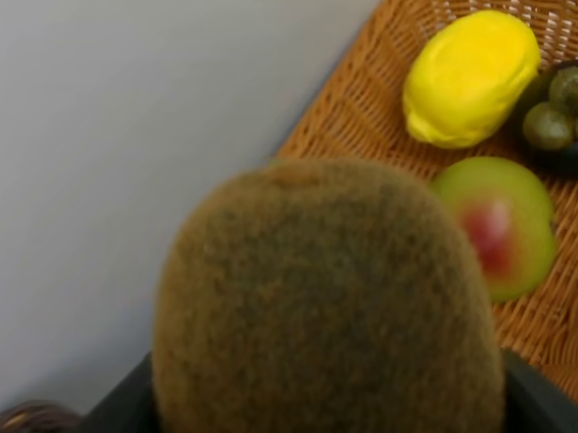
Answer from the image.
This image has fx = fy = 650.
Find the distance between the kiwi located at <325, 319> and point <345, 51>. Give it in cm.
30.0 centimetres
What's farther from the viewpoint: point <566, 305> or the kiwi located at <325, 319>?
Point <566, 305>
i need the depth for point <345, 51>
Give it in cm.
37.2 centimetres
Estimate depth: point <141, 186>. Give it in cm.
28.5 centimetres
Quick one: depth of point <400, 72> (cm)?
39.0 centimetres
